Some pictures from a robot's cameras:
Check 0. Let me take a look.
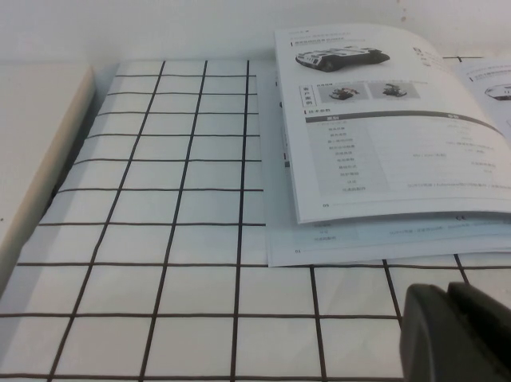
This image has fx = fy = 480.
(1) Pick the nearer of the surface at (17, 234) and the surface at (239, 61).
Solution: the surface at (17, 234)
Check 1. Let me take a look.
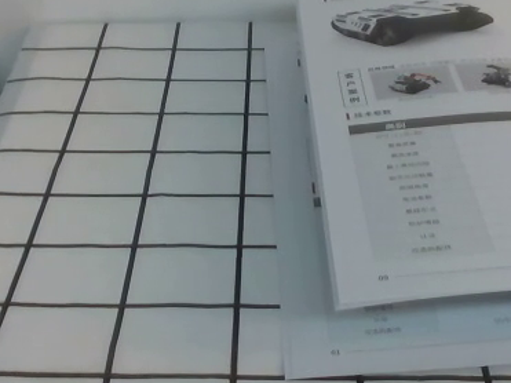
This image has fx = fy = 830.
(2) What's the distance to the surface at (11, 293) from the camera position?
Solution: 368 mm
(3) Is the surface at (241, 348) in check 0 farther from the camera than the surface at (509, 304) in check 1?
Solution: no
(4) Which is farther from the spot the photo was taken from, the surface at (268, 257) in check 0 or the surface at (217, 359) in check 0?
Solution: the surface at (268, 257) in check 0
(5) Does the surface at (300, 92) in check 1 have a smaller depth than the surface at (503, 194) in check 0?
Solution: no
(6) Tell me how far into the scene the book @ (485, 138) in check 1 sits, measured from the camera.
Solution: 381 mm
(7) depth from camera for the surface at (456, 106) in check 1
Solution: 404 mm
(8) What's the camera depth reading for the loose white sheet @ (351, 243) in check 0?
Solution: 337 mm
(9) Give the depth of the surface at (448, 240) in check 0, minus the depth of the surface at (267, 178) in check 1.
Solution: -104 mm
